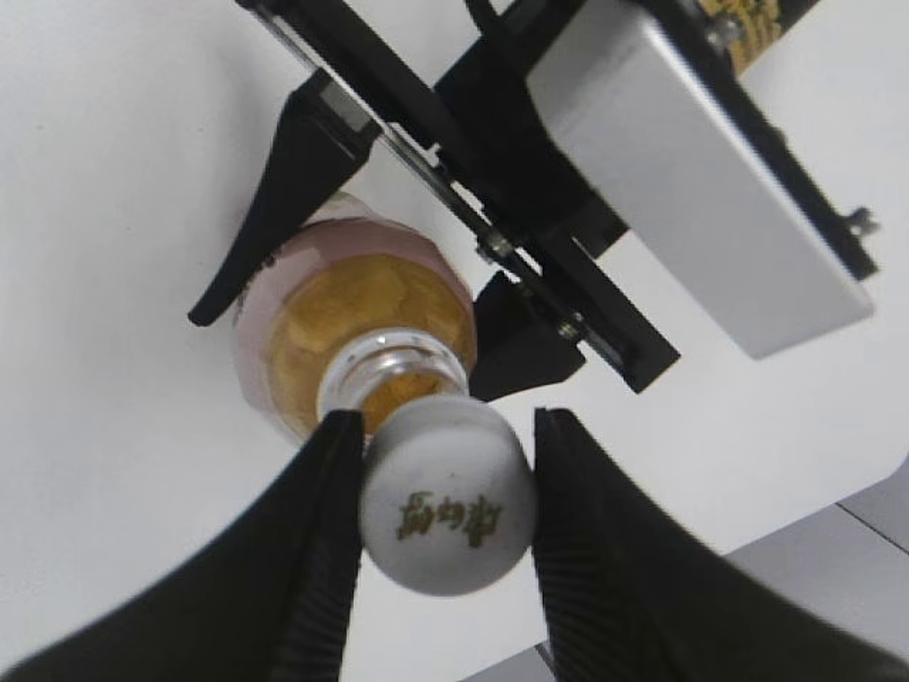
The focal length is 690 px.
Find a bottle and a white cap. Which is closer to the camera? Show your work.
Bottle: at (355, 320), depth ≈ 15.0 cm
White cap: at (449, 493), depth ≈ 10.2 cm
Depths: 10.2 < 15.0
Closer: white cap
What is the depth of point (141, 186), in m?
0.284
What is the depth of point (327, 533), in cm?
8.7
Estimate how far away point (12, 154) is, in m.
0.260
